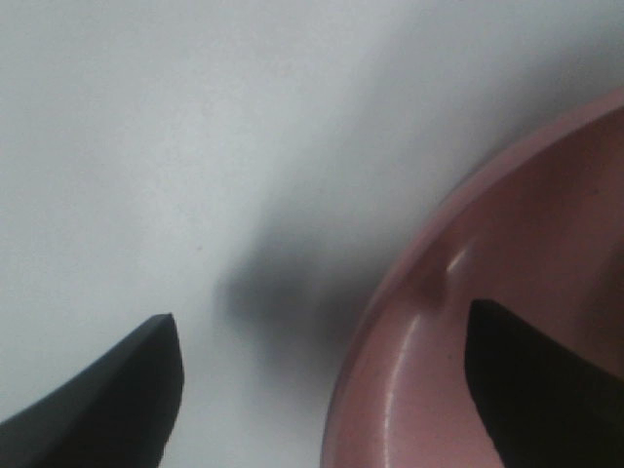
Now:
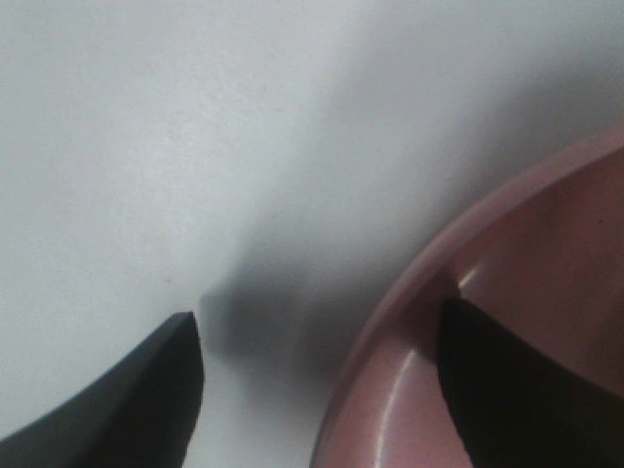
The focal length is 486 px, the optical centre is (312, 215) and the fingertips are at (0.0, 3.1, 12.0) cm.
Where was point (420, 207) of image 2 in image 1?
[430, 179]
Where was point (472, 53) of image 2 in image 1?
[480, 36]
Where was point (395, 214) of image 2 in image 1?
[406, 186]
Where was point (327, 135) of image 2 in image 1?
[345, 111]
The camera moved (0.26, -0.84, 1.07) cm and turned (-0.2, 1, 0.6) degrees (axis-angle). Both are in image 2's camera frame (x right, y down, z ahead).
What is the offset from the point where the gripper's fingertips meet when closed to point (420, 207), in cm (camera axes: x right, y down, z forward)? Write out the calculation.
Same point in image 1: (430, 179)
Lens distortion: small
Corrected for the turn = (430, 179) rotated by (0.2, -1, -0.6) degrees = (421, 176)
Disparity in y = 176 − 207 = -31 px
Pixels from centre = 176 − 215 = -39 px
Depth = (focal length × move down − pixels from centre × move ahead) / disparity = (486 × (-0.84) − (-39) × 1.07) / (-31) = (-408.24 − (-41.73)) / (-31) = -366.51 / (-31) = 11.8 cm
Right of the camera = (x − centre x) × depth / focal length = (420 − 312) × 11.8 / 486 = 2.6 cm
Down from the camera = (y − centre y) × depth / focal length = (207 − 215) × 11.8 / 486 = -0.2 cm
Offset = (right, down, depth) − fingertips = (2.6, -0.2, 11.8) − (0.0, 3.1, 12.0) = (2.6, -3.3, -0.2) cm
Between the fingers? no
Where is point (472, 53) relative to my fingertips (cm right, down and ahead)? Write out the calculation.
Same point in image 1: (480, 36)
Lens distortion: small, but the parallax is too slight for a reliable depth
Depth by eye ≈ 11.1 cm
Right of the camera = (x − centre x) × depth / focal length = (472 − 312) × 11.1 / 486 = 3.7 cm
Down from the camera = (y − centre y) × depth / focal length = (53 − 215) × 11.1 / 486 = -3.7 cm
Offset = (right, down, depth) − fingertips = (3.7, -3.7, 11.1) − (0.0, 3.1, 12.0) = (3.7, -6.8, -0.9) cm
Between the fingers? no
